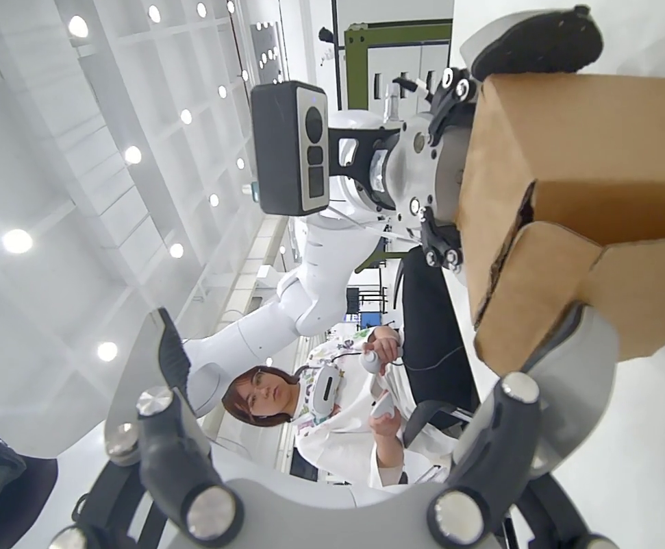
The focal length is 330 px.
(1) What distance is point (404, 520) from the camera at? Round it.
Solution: Roughly 6 centimetres from the viewpoint.
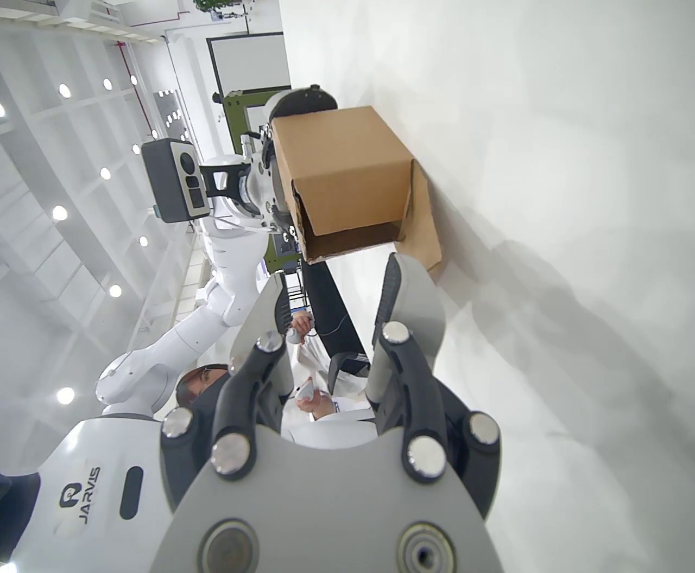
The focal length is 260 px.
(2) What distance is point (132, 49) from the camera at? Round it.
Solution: Roughly 510 centimetres from the viewpoint.
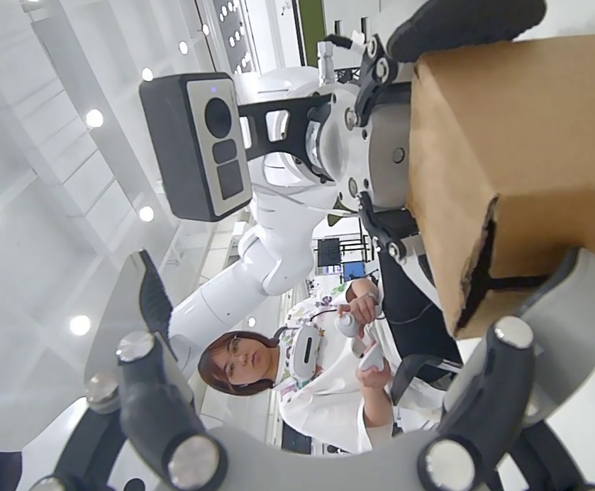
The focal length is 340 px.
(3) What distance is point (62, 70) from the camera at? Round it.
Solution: Roughly 459 centimetres from the viewpoint.
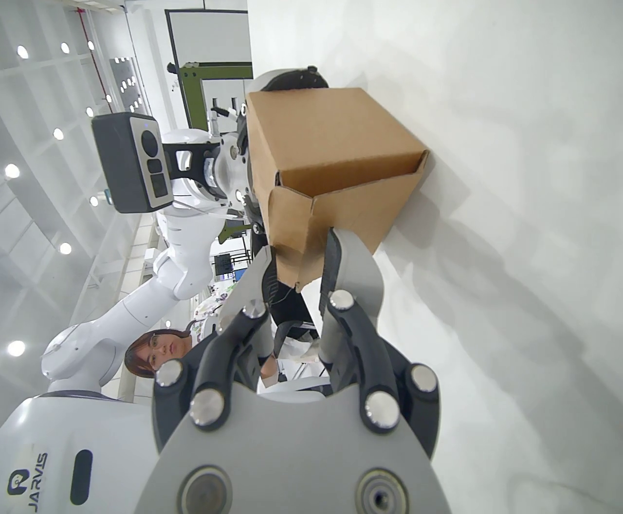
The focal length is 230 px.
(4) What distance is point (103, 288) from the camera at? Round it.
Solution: Roughly 458 centimetres from the viewpoint.
